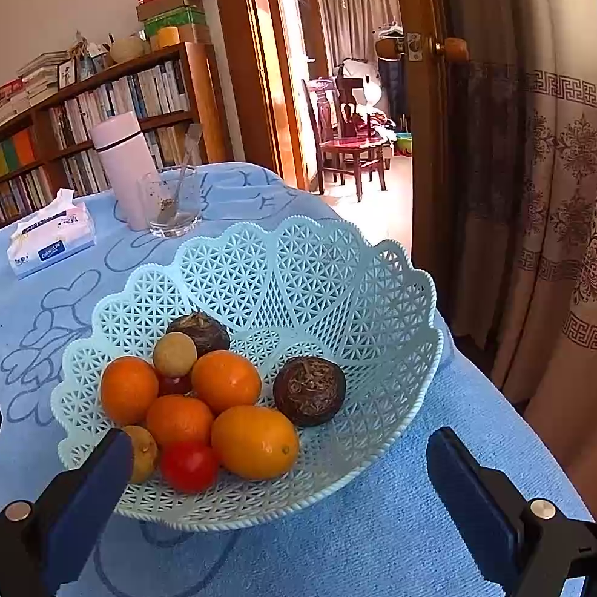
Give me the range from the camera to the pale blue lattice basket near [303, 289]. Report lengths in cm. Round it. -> around 26 cm
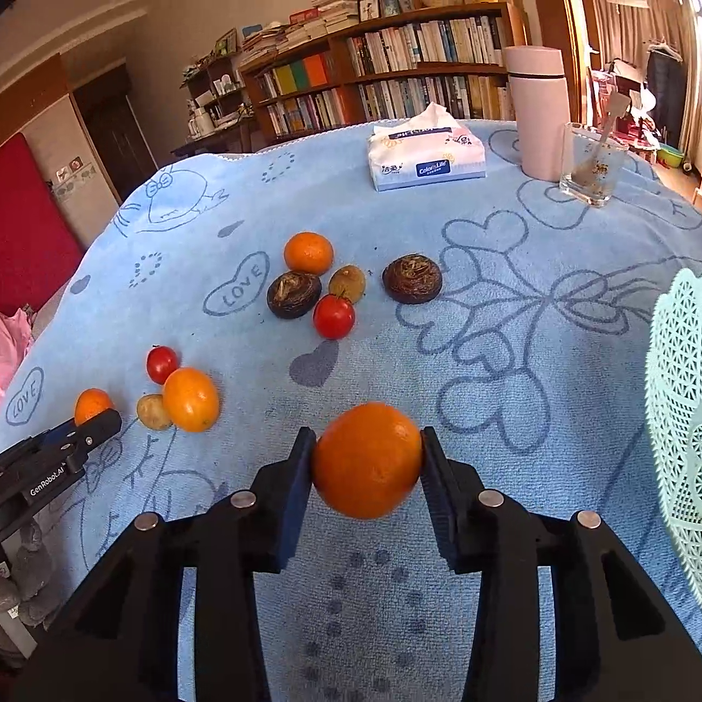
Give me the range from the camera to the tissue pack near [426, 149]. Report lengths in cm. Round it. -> around 30 cm
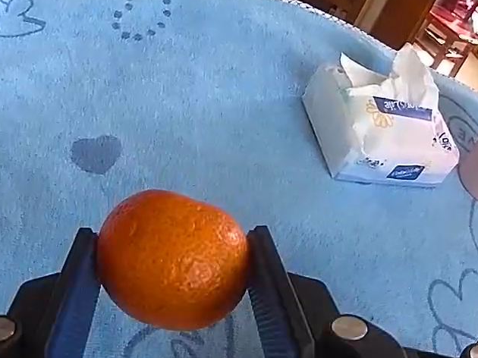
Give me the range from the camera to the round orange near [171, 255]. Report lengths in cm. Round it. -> around 10 cm
